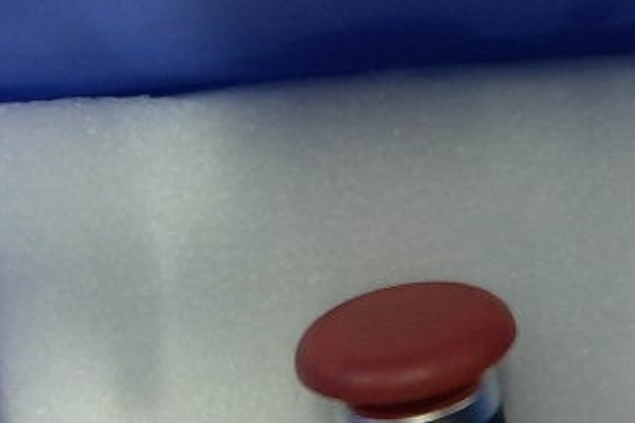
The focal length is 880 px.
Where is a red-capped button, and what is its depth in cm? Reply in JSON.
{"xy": [397, 349], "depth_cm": 14.1}
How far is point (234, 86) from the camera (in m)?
0.169
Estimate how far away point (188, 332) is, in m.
0.172
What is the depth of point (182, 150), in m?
0.167
